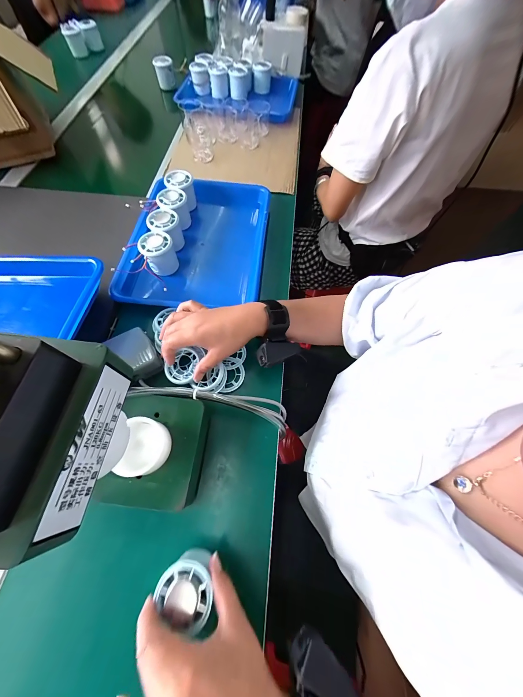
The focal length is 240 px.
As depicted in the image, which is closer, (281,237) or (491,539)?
(491,539)

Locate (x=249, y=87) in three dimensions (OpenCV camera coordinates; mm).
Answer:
(-36, -805, 749)

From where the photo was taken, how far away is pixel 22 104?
508 mm

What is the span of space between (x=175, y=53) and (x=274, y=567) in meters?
2.27

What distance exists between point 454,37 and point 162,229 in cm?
57.5

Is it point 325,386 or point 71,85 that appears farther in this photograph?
point 71,85

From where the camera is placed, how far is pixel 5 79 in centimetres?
47.4

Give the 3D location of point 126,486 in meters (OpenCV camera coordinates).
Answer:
(-0.151, 0.155, 0.272)

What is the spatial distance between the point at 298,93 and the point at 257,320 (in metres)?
0.98

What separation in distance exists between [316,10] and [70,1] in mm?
1058

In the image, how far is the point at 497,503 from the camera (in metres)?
0.16

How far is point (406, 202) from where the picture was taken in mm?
555

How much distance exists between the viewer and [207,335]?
0.32 m

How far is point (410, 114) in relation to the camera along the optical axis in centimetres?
40.8

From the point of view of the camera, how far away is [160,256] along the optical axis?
16.53 inches

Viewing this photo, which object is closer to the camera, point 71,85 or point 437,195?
point 437,195

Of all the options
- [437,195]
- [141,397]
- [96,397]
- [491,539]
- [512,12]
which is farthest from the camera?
[437,195]

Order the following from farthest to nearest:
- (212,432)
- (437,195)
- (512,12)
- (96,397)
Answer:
(437,195) > (512,12) > (212,432) > (96,397)

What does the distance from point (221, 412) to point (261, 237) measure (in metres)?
0.34

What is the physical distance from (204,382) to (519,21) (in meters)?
0.79

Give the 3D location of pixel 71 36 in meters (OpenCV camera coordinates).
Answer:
(-0.633, -1.040, 0.810)

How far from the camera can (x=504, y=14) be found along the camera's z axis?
389mm

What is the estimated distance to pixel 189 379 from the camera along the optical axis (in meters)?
0.36
